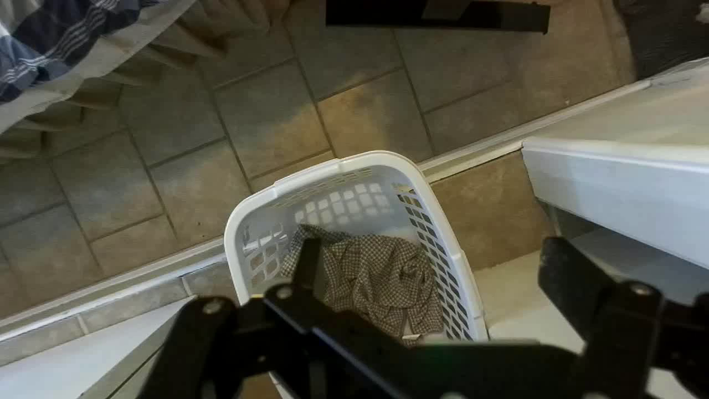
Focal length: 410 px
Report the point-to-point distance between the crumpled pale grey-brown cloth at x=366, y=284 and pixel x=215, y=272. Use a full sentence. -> The real-world distance between the crumpled pale grey-brown cloth at x=366, y=284 and pixel x=215, y=272 is approximately 39.5 centimetres.
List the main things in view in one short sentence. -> A white plastic basket with a checkered cloth inside, a tiled floor, white furniture or trim, a blue plaid fabric and black gripper parts are in view.
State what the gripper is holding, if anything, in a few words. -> Nothing clearly visible
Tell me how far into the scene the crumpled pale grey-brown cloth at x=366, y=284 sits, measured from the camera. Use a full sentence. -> The estimated depth of the crumpled pale grey-brown cloth at x=366, y=284 from the camera is 90.9 centimetres.
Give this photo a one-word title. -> Laundry
